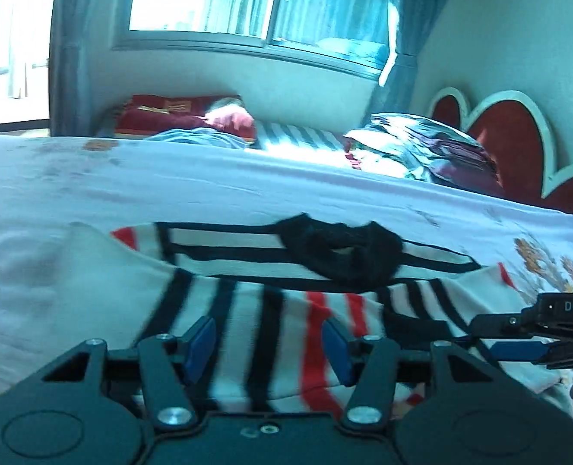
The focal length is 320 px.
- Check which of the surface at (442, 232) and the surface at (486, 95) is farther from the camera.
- The surface at (486, 95).
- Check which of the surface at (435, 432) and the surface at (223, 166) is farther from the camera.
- The surface at (223, 166).
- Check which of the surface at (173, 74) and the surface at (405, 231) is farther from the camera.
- The surface at (173, 74).
